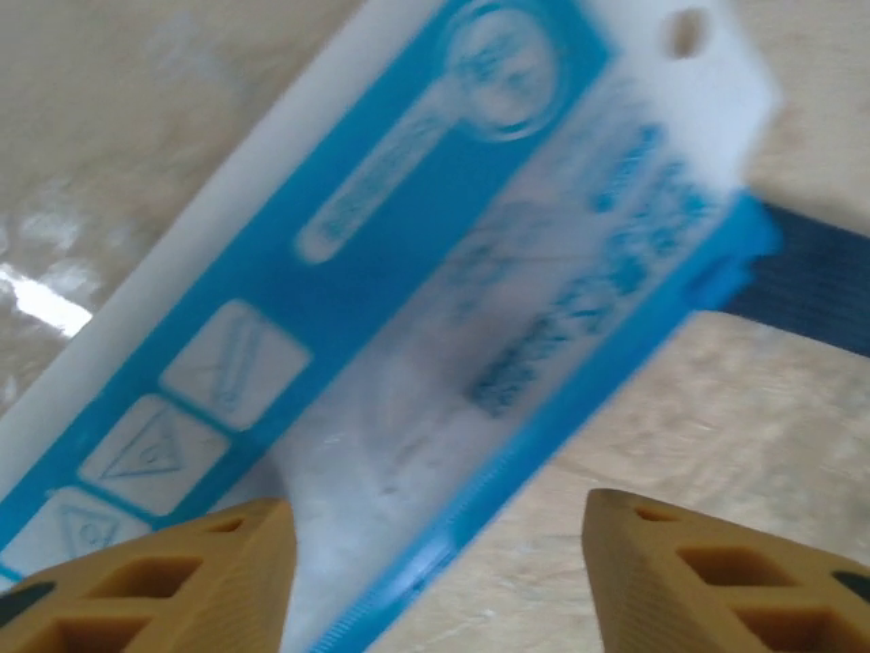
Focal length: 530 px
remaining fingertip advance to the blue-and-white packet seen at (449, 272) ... 0.020 m
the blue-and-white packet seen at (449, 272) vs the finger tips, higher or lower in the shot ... Higher
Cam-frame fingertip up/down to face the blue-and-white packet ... Up
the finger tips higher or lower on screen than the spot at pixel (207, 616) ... Higher
